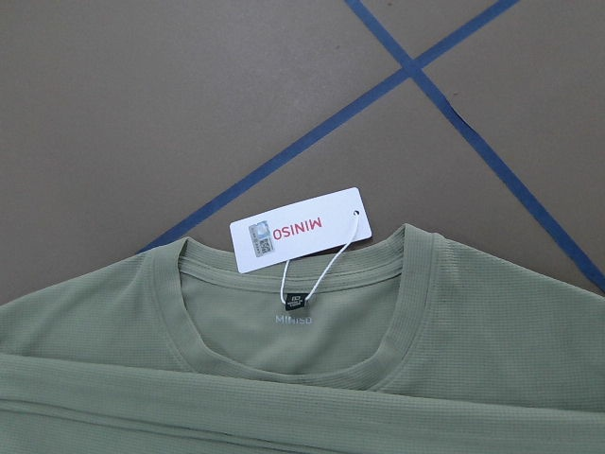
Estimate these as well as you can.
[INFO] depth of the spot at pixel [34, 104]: 14.9 inches
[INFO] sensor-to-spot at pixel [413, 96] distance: 13.1 inches
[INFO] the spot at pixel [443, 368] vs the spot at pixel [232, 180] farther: the spot at pixel [232, 180]
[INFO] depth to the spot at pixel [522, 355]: 11.0 inches
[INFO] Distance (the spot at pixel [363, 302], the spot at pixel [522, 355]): 4.1 inches
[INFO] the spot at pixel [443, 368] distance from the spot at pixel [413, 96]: 7.8 inches
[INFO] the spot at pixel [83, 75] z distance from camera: 14.9 inches
